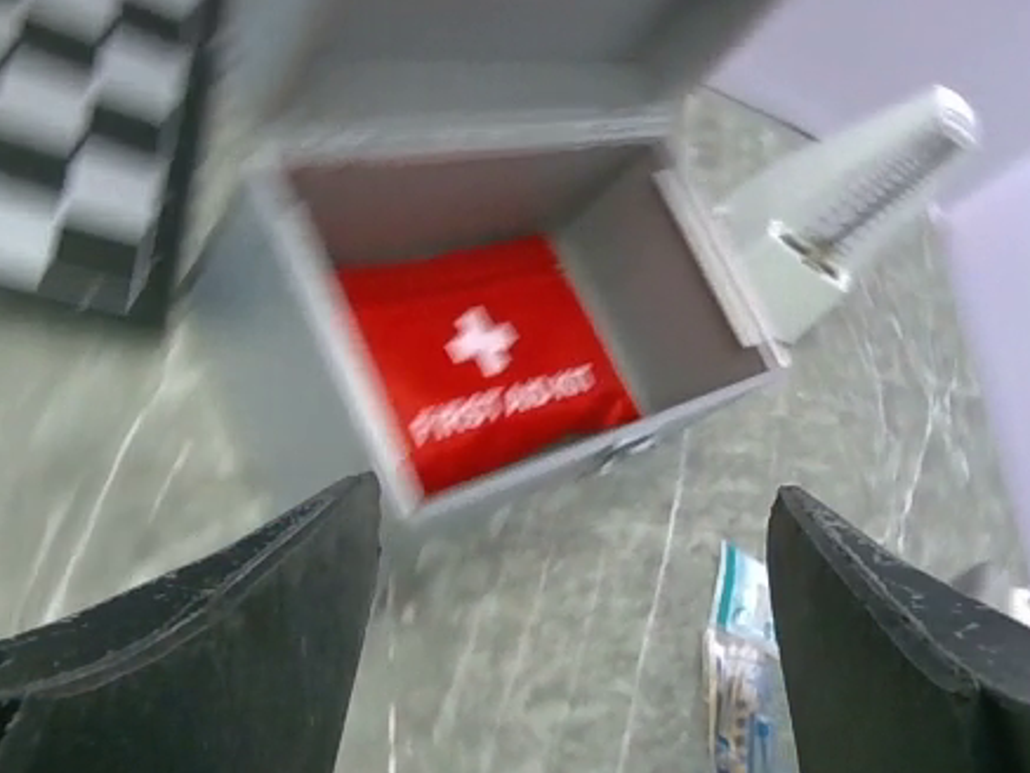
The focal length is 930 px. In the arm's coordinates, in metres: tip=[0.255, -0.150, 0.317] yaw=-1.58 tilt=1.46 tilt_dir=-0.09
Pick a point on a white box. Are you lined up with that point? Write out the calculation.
White box: pixel (484, 10)
Where the gripper would land if it went straight down: (127, 752)
Gap right in the image ~ 0.032 m
Gap up in the image ~ 0.297 m
Image right, in the arm's axes = (cos(yaw), sin(yaw)) = (cos(-1.58), sin(-1.58)) = (-0.009, -1.000)
Image up, in the arm's axes = (-sin(yaw), cos(yaw)) = (1.000, -0.009)
Move = gap right * image right + gap up * image up = 0.032 * (-0.009, -1.000) + 0.297 * (1.000, -0.009) = (0.297, -0.035) m
Goal = tip + move = (0.255, -0.150) + (0.297, -0.035) = (0.552, -0.185) m
Length of the move = sqrt(0.297**2 + (-0.035)**2) = 0.299 m
Lined up (within 0.02 m)? 0.299 >= 0.02, so no
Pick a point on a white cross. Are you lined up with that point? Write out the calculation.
White cross: pixel (484, 340)
Where the gripper would land if it went straight down: (127, 752)
Gap right in the image ~ 0.113 m
Gap up in the image ~ 0.220 m
Image right, in the arm's axes = (cos(yaw), sin(yaw)) = (cos(-1.58), sin(-1.58)) = (-0.009, -1.000)
Image up, in the arm's axes = (-sin(yaw), cos(yaw)) = (1.000, -0.009)
Move = gap right * image right + gap up * image up = 0.113 * (-0.009, -1.000) + 0.220 * (1.000, -0.009) = (0.219, -0.115) m
Goal = tip + move = (0.255, -0.150) + (0.219, -0.115) = (0.474, -0.265) m
Length of the move = sqrt(0.219**2 + (-0.115)**2) = 0.247 m
Lined up (within 0.02 m)? 0.247 >= 0.02, so no
